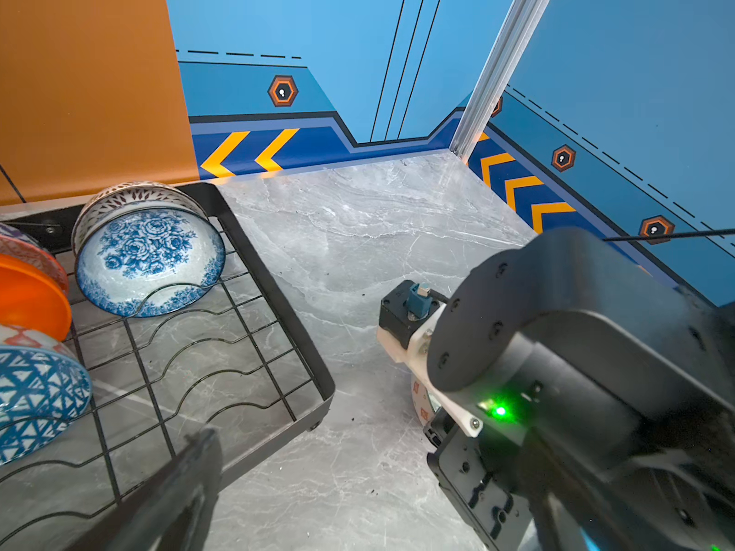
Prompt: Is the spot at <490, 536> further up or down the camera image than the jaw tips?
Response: down

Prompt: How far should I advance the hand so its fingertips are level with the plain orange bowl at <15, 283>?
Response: 14.6 centimeters

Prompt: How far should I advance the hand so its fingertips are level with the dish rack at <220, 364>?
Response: 18.4 centimeters

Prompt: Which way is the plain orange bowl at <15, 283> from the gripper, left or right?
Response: left

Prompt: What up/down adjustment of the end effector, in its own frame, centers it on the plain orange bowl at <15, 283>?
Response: down 2.5 centimeters

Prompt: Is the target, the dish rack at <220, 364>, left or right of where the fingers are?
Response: left

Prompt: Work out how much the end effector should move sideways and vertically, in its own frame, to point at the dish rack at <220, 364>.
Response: left 15.4 centimeters; down 13.5 centimeters

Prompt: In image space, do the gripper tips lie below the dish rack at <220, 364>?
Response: yes

